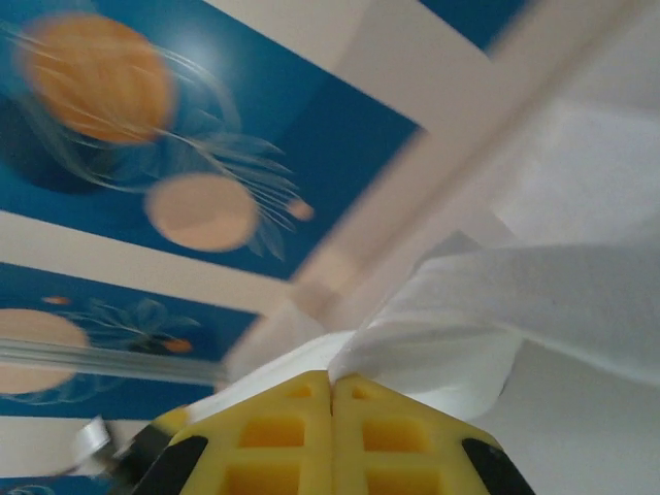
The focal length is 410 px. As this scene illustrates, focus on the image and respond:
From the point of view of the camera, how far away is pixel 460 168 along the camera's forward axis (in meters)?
0.68

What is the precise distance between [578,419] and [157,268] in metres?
0.68

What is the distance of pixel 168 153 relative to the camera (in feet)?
1.87

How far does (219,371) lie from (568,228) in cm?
87.0

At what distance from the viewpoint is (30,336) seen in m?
0.84

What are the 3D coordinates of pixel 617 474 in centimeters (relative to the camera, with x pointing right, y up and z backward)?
(29.3, -23.1, -40.8)

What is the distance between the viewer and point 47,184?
0.58 metres

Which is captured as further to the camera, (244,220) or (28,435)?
(28,435)

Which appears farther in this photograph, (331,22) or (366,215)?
(366,215)

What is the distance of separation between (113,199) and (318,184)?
315 mm

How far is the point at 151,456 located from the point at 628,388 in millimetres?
528

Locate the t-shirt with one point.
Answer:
(536, 300)

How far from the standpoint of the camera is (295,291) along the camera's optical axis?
86.8 centimetres

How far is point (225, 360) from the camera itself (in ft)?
3.43

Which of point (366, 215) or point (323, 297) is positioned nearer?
point (366, 215)

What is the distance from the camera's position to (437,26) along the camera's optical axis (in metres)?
0.50

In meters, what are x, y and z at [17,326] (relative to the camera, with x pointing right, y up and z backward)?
(-0.625, -0.158, -0.806)

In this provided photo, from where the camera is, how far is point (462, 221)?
0.67m
